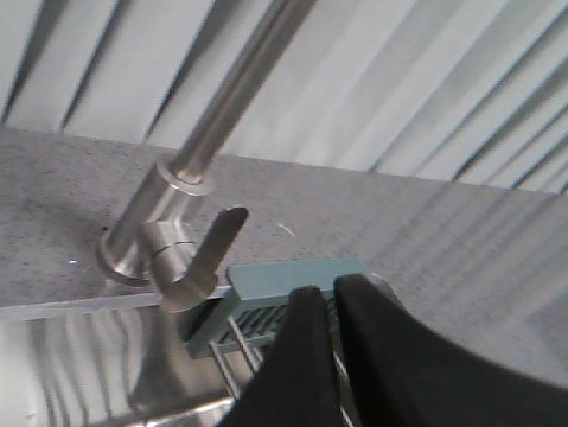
What depth would a depth sensor at the camera report for the point at <415, 153>?
78.4cm

Please determine how far apart the point at <80, 93> and the point at <93, 193> are.
8.3cm

By how much does the camera's distance to the point at <80, 93> exceed its distance to the point at <256, 82>?
12.5cm

Quick one: depth of the point at <93, 193>?
45.6cm

At what distance from the camera does the point at <538, 122> appear?
88.5cm

If I'm looking through this camera, how far away is the point at <391, 322>?
9.0cm

Where along the depth axis is the point at <279, 228>, counting from the camera?
57.9cm

Say how far the point at <538, 122> is from the point at <415, 153>.
23.7cm

